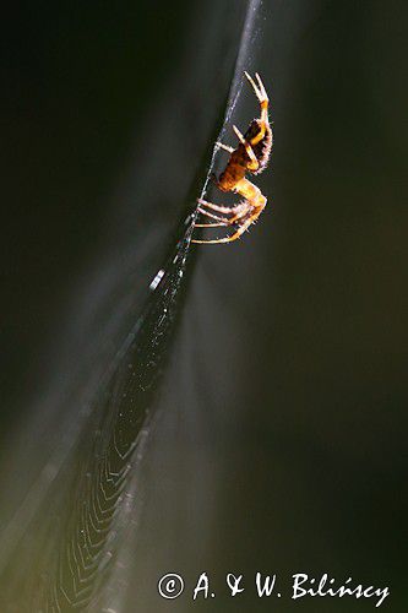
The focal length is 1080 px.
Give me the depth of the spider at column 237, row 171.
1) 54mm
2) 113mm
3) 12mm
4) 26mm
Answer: 2)
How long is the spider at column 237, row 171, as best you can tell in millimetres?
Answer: 18mm
